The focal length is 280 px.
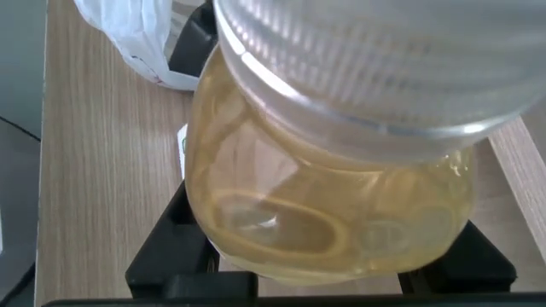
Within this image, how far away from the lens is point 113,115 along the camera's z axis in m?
0.290

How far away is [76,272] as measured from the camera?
0.768 ft

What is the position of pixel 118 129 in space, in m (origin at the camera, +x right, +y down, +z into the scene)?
(-0.160, -0.022, 0.288)

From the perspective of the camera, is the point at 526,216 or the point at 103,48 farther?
the point at 103,48

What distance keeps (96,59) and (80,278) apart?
0.218 metres

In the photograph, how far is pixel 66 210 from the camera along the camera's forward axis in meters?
0.243

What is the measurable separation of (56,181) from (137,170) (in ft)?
0.221

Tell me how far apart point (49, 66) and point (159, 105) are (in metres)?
0.106

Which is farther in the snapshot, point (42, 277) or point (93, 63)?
point (93, 63)

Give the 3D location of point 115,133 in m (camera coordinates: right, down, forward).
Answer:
(-0.161, -0.017, 0.285)

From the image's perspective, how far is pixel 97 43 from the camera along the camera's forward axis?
1.000 feet

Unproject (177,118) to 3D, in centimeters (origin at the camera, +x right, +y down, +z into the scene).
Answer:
(-11.3, -3.8, 32.9)

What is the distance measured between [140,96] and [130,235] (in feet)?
0.493

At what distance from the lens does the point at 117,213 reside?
265 mm

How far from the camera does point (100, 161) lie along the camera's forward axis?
270 mm

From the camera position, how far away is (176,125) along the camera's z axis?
32.5cm

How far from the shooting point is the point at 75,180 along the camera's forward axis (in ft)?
0.831

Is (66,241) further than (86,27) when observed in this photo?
No

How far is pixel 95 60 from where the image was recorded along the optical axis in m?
0.297

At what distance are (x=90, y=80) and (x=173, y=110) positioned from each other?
87mm

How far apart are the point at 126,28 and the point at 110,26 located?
0.027 m
